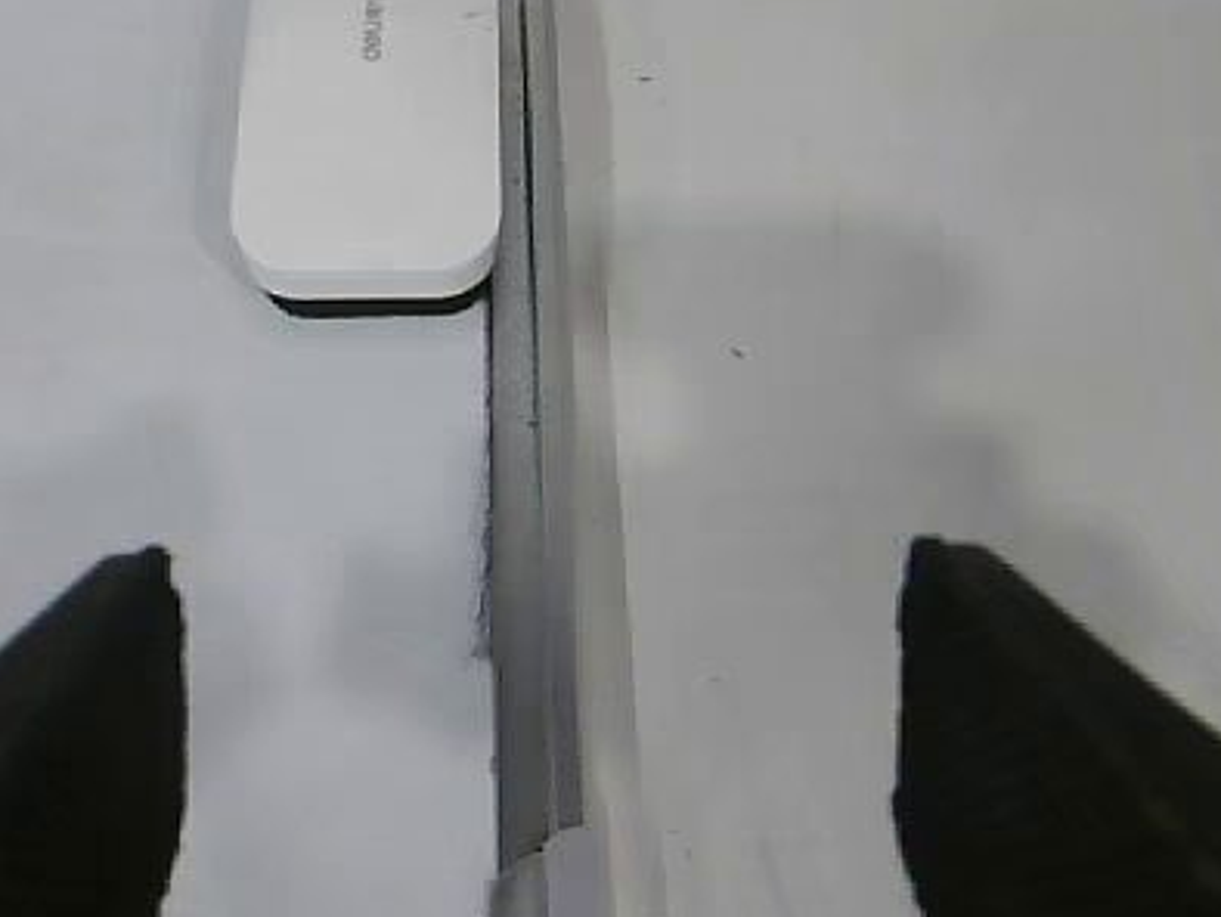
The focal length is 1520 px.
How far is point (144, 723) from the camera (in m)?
0.109
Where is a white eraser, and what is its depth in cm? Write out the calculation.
Location: (367, 165)
Opposite edges: (243, 96), (497, 96)
Apparent size = 497 − 243 = 254 px
Physical size ≈ 6.0 cm
Depth = focal length × physical size ÷ apparent size = 1520 × 6.0 ÷ 254 = 35.9 cm
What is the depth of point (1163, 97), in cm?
42.3
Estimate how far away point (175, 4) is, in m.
0.416
